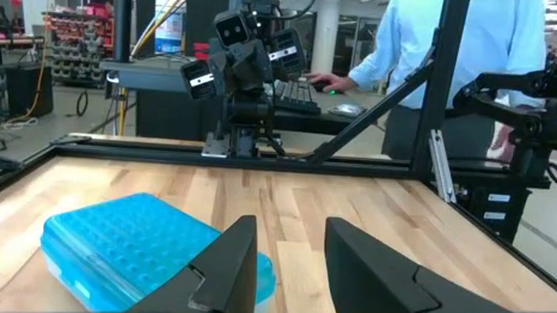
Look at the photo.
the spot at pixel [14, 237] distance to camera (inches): 18.2
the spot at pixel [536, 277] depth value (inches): 19.8
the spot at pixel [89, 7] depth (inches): 189.3
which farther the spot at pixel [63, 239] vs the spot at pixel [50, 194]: spot at pixel [50, 194]
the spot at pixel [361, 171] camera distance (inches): 33.2
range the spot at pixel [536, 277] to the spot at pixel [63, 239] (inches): 22.0
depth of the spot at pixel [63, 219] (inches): 15.4
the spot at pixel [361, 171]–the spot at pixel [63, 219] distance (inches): 23.9
